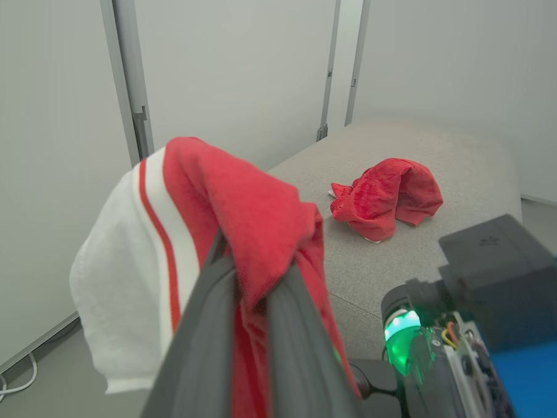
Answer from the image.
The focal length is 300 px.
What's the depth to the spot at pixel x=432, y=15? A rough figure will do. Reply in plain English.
It's 115 cm away.
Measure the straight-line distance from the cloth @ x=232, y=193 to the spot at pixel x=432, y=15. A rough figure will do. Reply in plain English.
Estimated: 144 cm.
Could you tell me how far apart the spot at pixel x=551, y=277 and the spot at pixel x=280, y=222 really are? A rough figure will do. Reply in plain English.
Estimated: 8 cm.
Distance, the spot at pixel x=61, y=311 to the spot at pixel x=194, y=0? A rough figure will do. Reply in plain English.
Roughly 81 cm.
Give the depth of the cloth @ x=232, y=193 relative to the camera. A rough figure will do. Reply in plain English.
About 8 cm from the camera.
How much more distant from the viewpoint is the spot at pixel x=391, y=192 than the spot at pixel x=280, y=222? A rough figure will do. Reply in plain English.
Just about 40 cm.
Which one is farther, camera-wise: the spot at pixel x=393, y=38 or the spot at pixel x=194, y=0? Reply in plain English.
The spot at pixel x=393, y=38, it's more distant.
